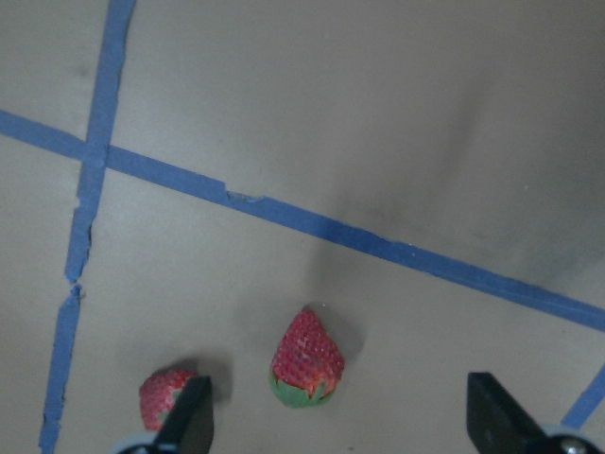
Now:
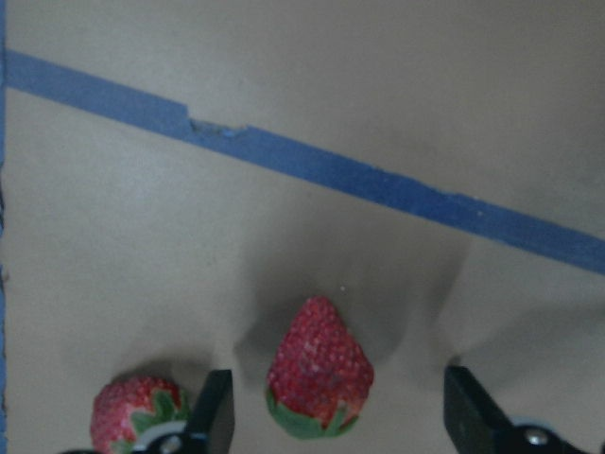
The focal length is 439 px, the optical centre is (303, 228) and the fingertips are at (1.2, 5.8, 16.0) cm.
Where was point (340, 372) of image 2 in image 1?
[321, 359]
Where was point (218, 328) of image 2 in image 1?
[235, 333]
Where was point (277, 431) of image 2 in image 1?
[276, 402]
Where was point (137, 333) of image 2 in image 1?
[174, 338]
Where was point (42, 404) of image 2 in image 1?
[94, 394]
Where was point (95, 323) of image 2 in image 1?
[144, 330]
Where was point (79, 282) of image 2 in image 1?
[136, 299]
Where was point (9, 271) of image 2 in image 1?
[86, 291]
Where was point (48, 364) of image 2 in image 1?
[104, 362]
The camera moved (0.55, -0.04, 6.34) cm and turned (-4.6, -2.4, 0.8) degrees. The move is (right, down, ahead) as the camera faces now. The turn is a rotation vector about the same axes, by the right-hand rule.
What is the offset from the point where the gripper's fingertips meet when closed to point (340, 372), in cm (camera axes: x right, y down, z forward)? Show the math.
Match in image 1: (321, 359)
Lens distortion: small
Corrected for the turn = (321, 359) rotated by (4.6, 2.4, -0.8) degrees = (340, 321)
Parallax in y = 321 − 372 = -51 px
Pixels from centre = 321 − 228 = 93 px
Depth = (focal length × move down − pixels from centre × move ahead) / parallax = (439 × (-0.04) − 93 × 6.34) / (-51) = (-17.56 − 589.62) / (-51) = -607.18 / (-51) = 11.9 cm
Right of the camera = (x − centre x) × depth / focal length = (340 − 303) × 11.9 / 439 = 1.0 cm
Down from the camera = (y − centre y) × depth / focal length = (372 − 228) × 11.9 / 439 = 3.9 cm
From the fingertips = (right, down, depth) − fingertips = (1.0, 3.9, 11.9) − (1.2, 5.8, 16.0) = (-0.2, -1.9, -4.1) cm
Is that point where the fingertips would close? no
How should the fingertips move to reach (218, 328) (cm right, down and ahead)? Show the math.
Match in image 1: (235, 333)
Lens distortion: small
Corrected for the turn = (235, 333) rotated by (4.6, 2.4, -0.8) degrees = (256, 297)
Parallax in x = 256 − 218 = 38 px
Pixels from centre = 256 − 303 = -47 px
Depth = (focal length × move right − pixels from centre × move ahead) / parallax = (439 × 0.55 − (-47) × 6.34) / 38 = (241.45 − (-297.98)) / 38 = 539.43 / 38 = 14.2 cm
Right of the camera = (x − centre x) × depth / focal length = (218 − 303) × 14.2 / 439 = -2.7 cm
Down from the camera = (y − centre y) × depth / focal length = (328 − 228) × 14.2 / 439 = 3.2 cm
From the fingertips = (right, down, depth) − fingertips = (-2.7, 3.2, 14.2) − (1.2, 5.8, 16.0) = (-3.9, -2.6, -1.8) cm
Is that point where the fingertips would close? no
